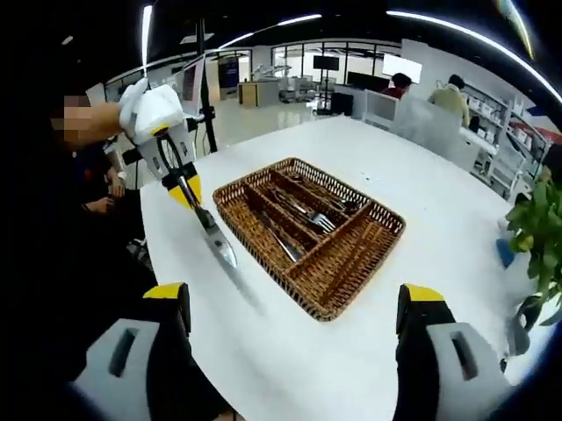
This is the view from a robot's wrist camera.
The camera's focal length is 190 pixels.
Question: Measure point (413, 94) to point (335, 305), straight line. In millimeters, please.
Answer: 5803 millimeters.

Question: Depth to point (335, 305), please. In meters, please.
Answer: 0.250 meters.

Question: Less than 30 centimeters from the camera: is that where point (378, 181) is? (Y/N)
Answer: N.

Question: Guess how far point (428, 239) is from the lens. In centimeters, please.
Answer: 34.7 centimeters.

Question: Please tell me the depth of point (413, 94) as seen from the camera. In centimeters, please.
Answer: 370.0 centimeters.

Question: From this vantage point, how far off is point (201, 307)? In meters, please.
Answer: 0.245 meters.

